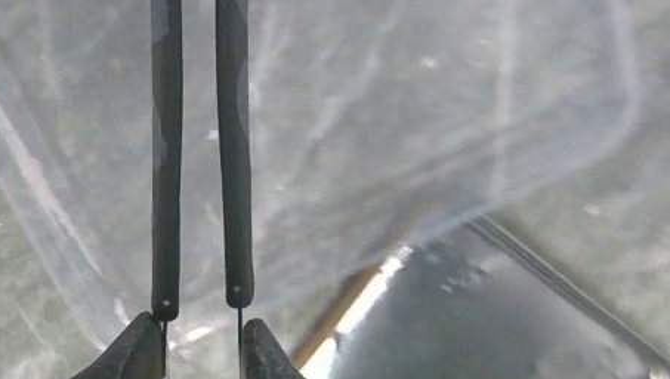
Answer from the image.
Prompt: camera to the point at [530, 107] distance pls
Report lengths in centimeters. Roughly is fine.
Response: ~30 cm

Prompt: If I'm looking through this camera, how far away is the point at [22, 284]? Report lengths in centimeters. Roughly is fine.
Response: ~24 cm

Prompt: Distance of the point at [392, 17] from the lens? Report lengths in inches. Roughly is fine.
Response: ~11 in

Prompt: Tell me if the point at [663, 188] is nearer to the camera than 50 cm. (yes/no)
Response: yes

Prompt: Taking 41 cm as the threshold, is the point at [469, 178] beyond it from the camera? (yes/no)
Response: no

